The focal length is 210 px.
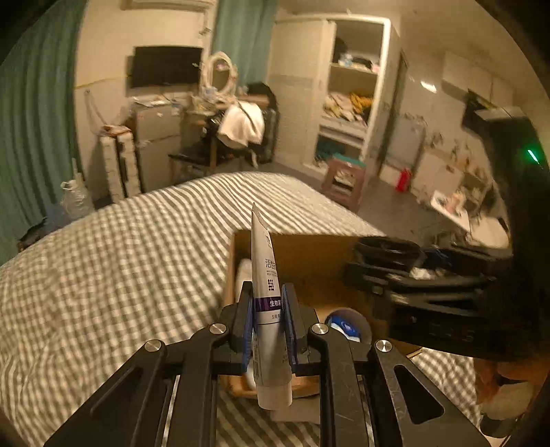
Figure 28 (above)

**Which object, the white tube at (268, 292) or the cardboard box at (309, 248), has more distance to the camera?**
The cardboard box is more distant.

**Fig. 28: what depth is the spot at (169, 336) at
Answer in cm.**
It's roughly 22.8 centimeters from the lens.

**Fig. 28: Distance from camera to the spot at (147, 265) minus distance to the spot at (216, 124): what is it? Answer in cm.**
Estimated -79.0 centimeters.

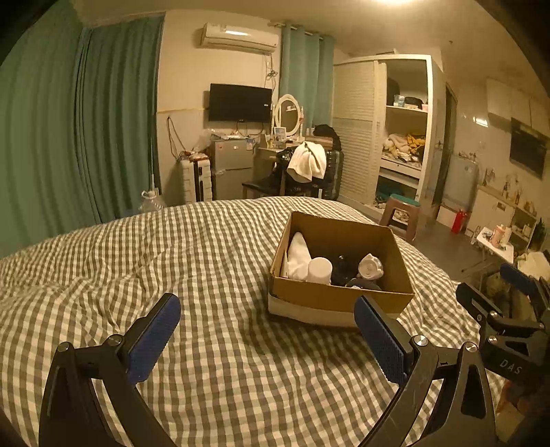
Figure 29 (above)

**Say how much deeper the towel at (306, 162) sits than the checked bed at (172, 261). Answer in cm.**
93.5 centimeters.

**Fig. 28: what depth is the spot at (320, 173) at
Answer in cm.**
Approximately 230.9 centimeters.

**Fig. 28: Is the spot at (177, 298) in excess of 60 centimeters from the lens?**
no

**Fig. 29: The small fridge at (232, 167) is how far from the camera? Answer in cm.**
195.9 centimeters or so.

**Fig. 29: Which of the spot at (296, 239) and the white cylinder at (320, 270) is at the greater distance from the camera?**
The spot at (296, 239) is deeper.

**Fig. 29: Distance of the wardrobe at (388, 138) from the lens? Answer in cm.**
Its depth is about 213.7 centimeters.

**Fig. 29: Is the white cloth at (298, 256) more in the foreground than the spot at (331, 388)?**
no

